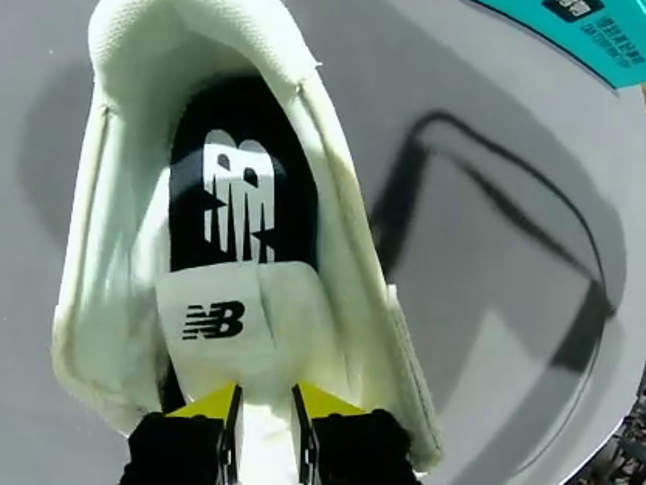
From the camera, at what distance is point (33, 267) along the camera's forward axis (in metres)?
0.13

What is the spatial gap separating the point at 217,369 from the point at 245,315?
22 mm

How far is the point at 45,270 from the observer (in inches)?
5.31

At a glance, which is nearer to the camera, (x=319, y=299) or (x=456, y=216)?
(x=319, y=299)

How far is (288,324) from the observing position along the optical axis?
10.3cm

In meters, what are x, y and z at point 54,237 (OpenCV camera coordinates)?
(-0.145, -0.005, 0.136)

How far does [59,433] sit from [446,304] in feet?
0.90

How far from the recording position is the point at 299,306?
0.10m

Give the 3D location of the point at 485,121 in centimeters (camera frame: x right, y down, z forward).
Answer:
(12.4, -9.0, 21.3)

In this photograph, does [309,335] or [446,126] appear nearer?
[309,335]

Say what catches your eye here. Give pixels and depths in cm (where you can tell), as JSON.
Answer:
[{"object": "black insole", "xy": [231, 197]}, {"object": "tongue", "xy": [216, 318], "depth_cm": 9.7}]

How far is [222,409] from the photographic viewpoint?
3.11 inches

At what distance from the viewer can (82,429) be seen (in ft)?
0.46

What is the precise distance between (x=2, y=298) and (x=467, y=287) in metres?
0.30

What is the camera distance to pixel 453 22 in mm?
205

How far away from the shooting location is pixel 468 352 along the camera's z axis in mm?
217

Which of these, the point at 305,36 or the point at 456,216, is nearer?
the point at 305,36

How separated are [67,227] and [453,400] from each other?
0.929 feet
